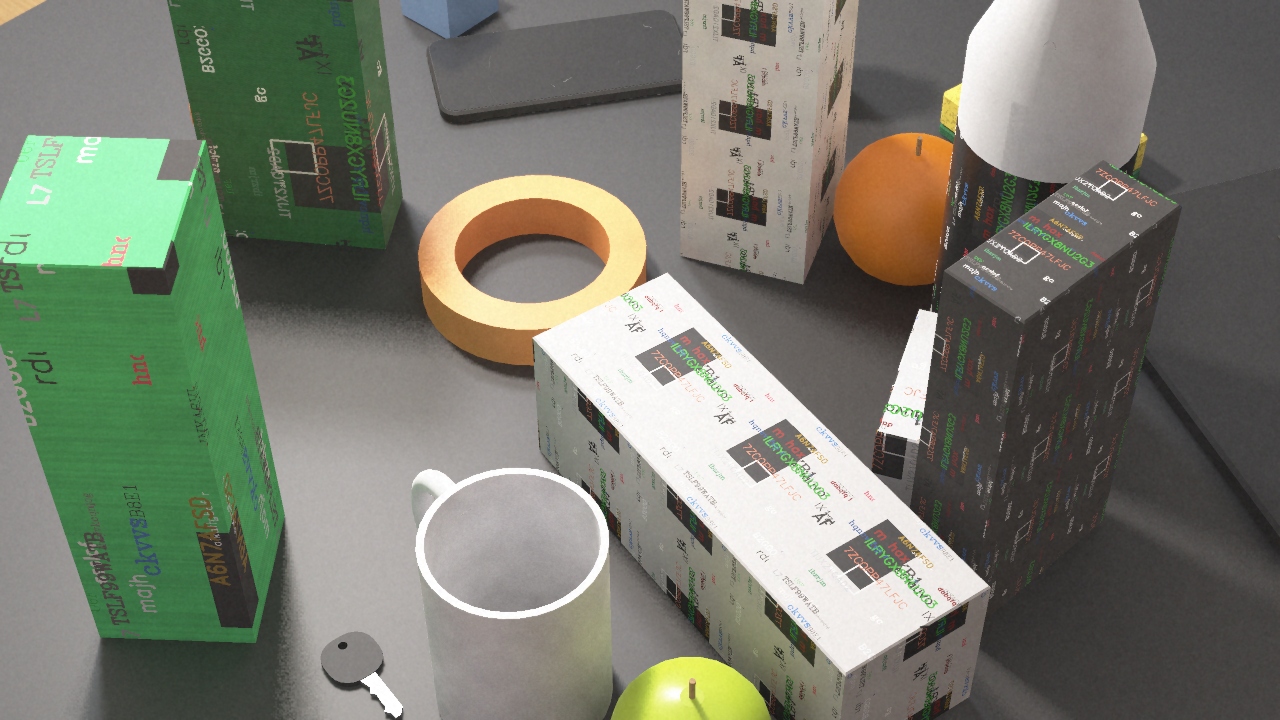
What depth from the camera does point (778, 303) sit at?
3.169 feet

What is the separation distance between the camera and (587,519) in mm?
761

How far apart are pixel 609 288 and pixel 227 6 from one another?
21.9cm

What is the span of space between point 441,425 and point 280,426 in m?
0.075

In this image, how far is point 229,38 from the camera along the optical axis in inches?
35.82

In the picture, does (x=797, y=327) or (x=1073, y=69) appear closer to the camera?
(x=1073, y=69)

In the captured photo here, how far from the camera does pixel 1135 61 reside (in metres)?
0.775

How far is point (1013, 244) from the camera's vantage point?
0.720m

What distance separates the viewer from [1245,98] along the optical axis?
1.076 meters

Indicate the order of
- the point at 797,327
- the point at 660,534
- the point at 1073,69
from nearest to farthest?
1. the point at 1073,69
2. the point at 660,534
3. the point at 797,327

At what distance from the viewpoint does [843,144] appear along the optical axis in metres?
0.990

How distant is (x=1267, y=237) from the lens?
0.979 meters

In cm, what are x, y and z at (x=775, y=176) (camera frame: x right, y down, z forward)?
(6.4, -8.7, 93.1)

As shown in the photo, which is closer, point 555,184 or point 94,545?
point 94,545

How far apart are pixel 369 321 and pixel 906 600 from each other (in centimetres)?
33.4

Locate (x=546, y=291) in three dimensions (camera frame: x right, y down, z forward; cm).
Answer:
(-4.6, -3.4, 97.3)

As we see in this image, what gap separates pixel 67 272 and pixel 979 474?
0.346 m
